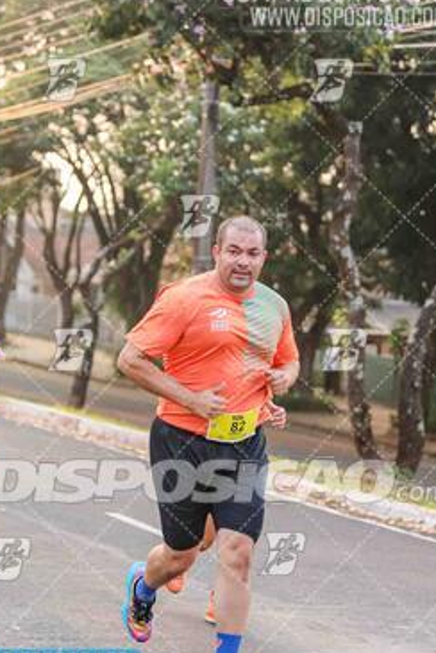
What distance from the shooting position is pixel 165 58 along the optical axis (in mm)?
20614

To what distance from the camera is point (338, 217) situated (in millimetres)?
22073

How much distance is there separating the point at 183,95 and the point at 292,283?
20.7ft

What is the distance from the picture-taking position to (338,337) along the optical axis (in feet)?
74.0

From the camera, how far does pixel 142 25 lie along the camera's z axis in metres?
20.2

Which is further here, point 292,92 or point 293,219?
point 293,219

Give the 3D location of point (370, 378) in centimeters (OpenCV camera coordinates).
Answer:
(445, 151, 4896)

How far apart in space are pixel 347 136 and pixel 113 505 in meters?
9.17

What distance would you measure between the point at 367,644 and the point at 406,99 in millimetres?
21253

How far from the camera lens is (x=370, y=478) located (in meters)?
18.5

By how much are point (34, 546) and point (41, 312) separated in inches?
2426

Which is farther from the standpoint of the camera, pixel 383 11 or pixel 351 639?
pixel 383 11

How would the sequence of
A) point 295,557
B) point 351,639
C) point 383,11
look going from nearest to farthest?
point 351,639 → point 295,557 → point 383,11

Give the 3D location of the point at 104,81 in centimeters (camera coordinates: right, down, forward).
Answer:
(-231, -498, 3431)

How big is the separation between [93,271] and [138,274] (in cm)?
1284

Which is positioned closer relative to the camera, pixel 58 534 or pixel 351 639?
pixel 351 639

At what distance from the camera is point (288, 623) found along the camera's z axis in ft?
30.5

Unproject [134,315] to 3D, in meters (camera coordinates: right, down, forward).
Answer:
(-2.43, -0.31, 49.01)

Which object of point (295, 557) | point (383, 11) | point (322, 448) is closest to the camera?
point (295, 557)

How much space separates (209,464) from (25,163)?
34.8m

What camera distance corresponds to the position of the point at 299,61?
20.3m

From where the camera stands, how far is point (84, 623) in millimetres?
8841

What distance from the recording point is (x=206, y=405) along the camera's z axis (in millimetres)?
7176
